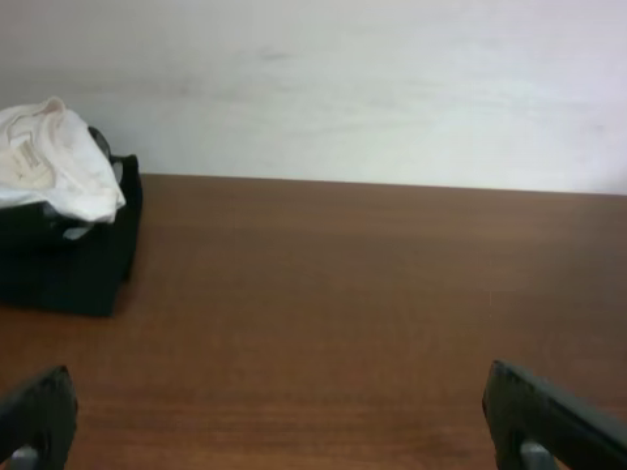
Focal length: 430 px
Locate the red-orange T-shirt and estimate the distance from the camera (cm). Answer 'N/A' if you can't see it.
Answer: N/A
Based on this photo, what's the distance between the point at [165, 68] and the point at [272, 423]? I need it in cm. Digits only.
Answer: 47.4
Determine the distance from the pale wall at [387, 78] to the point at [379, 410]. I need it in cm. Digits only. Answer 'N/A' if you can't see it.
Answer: 42.8
